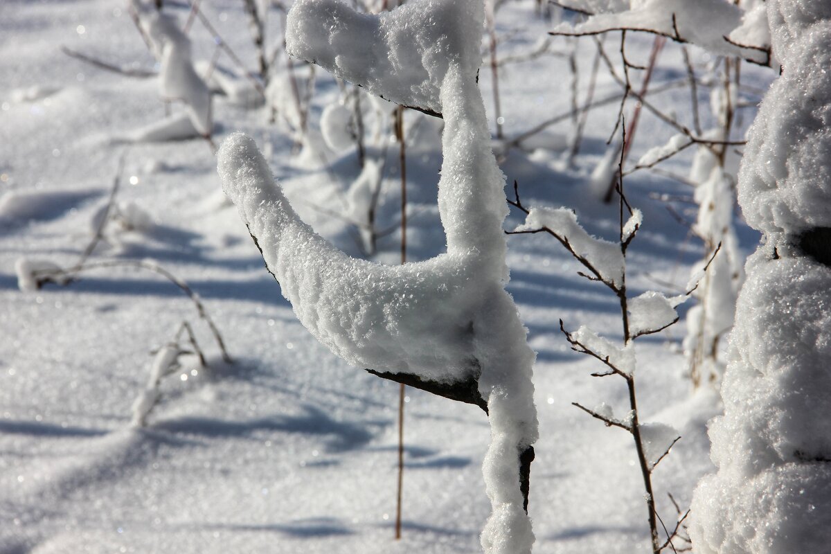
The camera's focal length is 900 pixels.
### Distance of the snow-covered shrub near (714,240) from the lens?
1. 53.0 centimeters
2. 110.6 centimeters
2

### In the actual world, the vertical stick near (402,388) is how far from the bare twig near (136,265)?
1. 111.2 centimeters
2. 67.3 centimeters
2

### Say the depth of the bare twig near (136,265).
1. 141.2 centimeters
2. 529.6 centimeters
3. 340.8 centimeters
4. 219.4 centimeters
1

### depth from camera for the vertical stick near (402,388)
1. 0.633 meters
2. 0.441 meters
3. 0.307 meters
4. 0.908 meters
4

